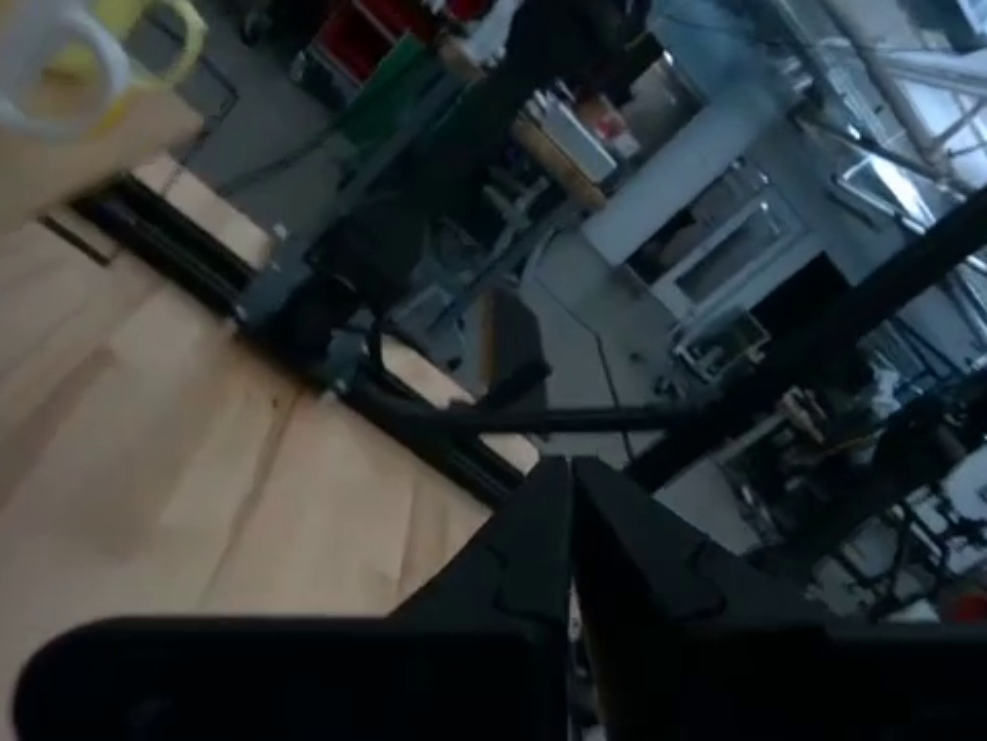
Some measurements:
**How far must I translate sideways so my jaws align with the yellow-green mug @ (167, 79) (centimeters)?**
22.8cm left.

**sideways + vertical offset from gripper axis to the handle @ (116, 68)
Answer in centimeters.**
17.2cm left / 8.1cm up.

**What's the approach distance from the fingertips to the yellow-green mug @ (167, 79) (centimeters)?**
About 34.5cm.

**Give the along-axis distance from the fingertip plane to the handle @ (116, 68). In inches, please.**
About 7.5in.

